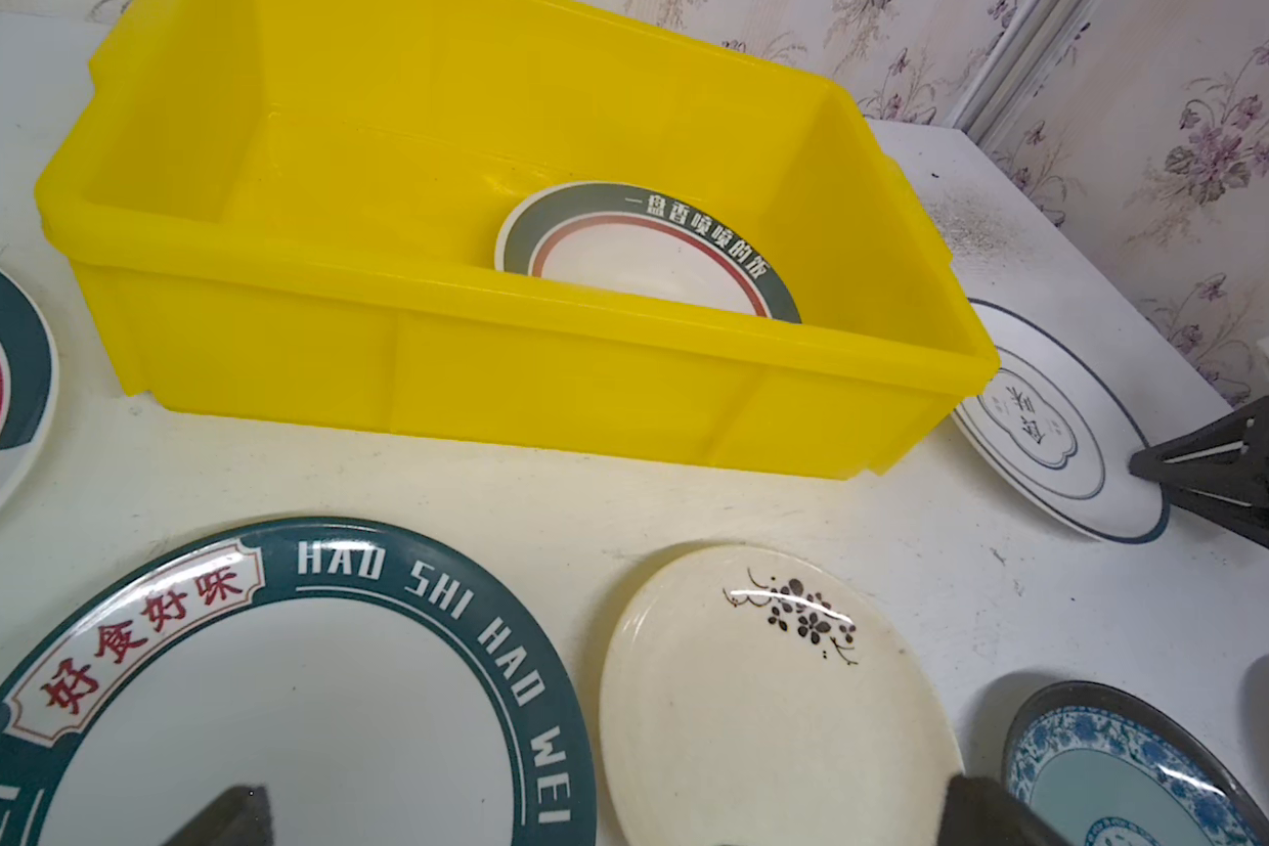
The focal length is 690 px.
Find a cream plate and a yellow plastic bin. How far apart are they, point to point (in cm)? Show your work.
Cream plate: pixel (770, 736), depth ≈ 27.5 cm
Yellow plastic bin: pixel (493, 375), depth ≈ 27.6 cm
Gap across the image ≈ 17.4 cm
Depth gap = 27.6 - 27.5 = 0.1 cm
Distance = sqrt(gap across the image^2 + depth gap^2) = sqrt(17.4^2 + 0.1^2) = 17.4 cm
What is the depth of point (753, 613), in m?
0.305
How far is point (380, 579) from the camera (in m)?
0.256
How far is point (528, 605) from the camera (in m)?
0.279
